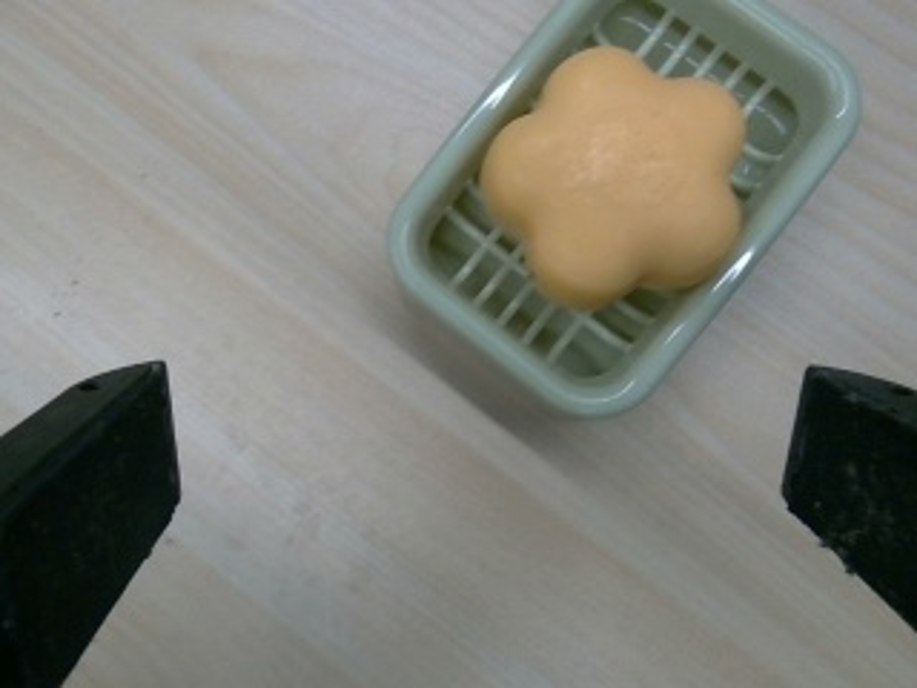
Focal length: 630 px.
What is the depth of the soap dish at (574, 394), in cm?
17.1
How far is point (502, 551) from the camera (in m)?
0.194
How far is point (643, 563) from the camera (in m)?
0.191
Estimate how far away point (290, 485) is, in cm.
20.0
